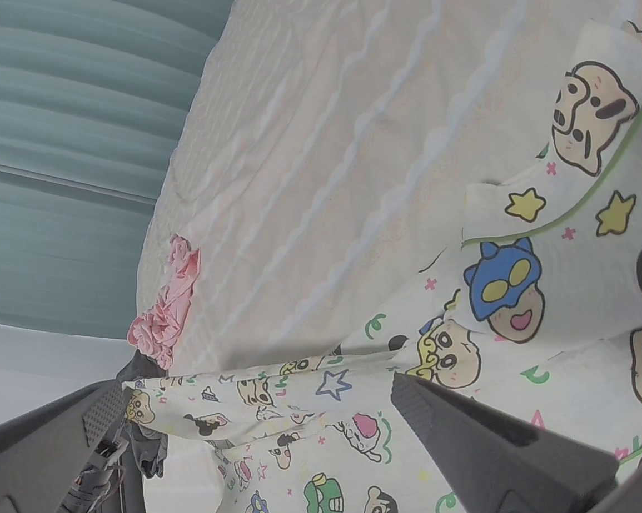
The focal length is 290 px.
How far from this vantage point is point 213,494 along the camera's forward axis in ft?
1.238

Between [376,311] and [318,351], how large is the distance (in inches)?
3.03

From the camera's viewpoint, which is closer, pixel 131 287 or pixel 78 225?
pixel 78 225

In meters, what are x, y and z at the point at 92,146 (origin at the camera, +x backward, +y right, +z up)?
(-1.100, -1.142, 0.569)

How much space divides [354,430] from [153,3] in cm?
154.3

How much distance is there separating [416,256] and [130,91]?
1.473m

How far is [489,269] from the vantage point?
0.148 meters

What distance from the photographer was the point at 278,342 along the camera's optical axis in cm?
31.9

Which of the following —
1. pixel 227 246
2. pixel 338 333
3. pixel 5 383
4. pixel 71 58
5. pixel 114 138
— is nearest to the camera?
pixel 338 333

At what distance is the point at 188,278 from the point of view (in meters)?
0.569

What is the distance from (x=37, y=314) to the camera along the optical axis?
158.0 centimetres

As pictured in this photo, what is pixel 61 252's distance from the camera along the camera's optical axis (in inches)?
54.51

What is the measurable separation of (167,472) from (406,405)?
80.2cm

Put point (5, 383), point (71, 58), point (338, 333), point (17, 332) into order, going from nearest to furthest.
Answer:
1. point (338, 333)
2. point (71, 58)
3. point (5, 383)
4. point (17, 332)

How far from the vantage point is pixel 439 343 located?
0.532 feet

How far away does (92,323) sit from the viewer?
1.907m

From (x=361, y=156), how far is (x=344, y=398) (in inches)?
8.05

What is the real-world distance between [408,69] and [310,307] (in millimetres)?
240

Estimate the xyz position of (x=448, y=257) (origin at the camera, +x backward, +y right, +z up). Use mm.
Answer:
(-191, 85, -1)

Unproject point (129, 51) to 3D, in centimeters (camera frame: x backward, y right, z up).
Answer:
(-90.8, -81.0, 93.0)

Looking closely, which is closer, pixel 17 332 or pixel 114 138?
pixel 114 138

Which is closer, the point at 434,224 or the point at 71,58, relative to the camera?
the point at 434,224

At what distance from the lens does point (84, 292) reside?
1677mm
